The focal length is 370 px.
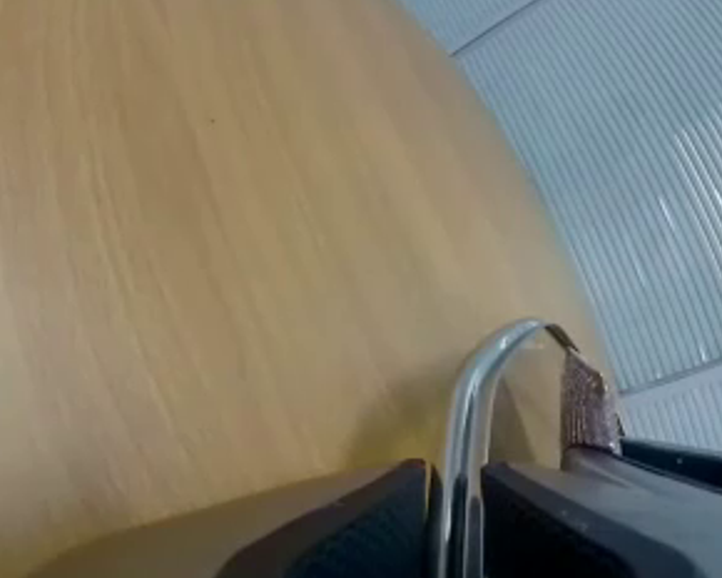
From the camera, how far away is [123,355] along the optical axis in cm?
10.8

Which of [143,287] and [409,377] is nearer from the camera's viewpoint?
[143,287]

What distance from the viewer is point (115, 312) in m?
0.11

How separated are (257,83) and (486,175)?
0.36 meters

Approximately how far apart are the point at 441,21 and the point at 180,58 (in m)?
1.16

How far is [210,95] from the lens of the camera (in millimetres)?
171

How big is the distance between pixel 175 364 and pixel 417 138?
0.30 meters

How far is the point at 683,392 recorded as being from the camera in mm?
622

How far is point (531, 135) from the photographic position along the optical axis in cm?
84.6

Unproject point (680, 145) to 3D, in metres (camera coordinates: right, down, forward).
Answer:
(0.692, -0.327, 0.612)

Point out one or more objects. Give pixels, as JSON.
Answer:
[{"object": "lid", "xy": [474, 399]}]

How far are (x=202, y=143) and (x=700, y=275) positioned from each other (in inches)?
35.52

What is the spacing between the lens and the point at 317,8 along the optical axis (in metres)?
0.29

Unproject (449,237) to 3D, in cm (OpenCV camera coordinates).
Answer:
(7.4, -4.4, 30.9)

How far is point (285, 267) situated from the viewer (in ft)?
0.56

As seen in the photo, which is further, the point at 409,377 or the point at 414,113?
the point at 414,113

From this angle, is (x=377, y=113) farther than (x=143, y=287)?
Yes

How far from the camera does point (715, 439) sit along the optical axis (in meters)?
0.57
